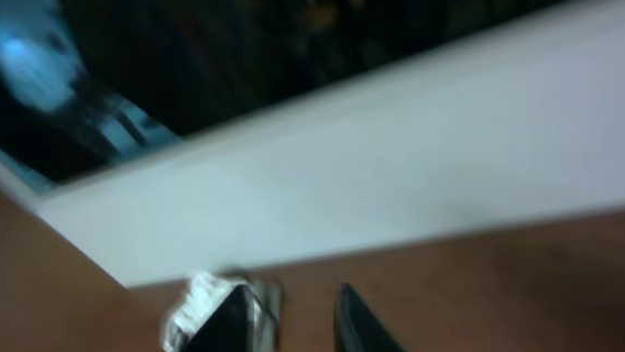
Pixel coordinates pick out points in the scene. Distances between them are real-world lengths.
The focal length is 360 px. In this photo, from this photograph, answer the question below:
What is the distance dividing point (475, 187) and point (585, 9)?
0.317 m

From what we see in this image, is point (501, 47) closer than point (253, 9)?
Yes

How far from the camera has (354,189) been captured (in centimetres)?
72.6

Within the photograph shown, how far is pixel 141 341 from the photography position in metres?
0.908

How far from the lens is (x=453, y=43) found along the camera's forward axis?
591mm

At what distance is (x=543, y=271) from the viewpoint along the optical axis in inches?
25.26

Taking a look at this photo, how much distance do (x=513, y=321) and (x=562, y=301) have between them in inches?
3.28

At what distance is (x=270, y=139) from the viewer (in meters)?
0.675

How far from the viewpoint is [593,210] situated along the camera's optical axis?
27.09 inches

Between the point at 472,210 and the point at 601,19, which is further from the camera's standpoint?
the point at 472,210

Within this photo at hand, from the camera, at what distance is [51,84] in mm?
735

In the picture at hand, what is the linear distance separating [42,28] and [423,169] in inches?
30.65

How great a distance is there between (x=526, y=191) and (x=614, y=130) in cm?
16.1

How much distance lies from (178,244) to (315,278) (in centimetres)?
37.3

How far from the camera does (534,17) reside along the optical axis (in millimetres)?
545

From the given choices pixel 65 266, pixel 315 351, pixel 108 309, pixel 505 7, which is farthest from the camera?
pixel 108 309

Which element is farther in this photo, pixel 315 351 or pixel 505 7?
pixel 315 351

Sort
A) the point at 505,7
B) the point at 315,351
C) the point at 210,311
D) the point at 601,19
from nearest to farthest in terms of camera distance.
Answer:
1. the point at 601,19
2. the point at 505,7
3. the point at 315,351
4. the point at 210,311

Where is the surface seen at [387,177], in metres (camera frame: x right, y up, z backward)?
(0.144, -0.003, -0.699)

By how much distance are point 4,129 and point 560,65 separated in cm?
115.1

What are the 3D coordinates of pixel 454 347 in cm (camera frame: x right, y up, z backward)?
(23.8, -28.7, -60.3)

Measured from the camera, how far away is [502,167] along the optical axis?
0.656 m

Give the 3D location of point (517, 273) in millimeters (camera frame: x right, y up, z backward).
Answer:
(368, -176, -655)
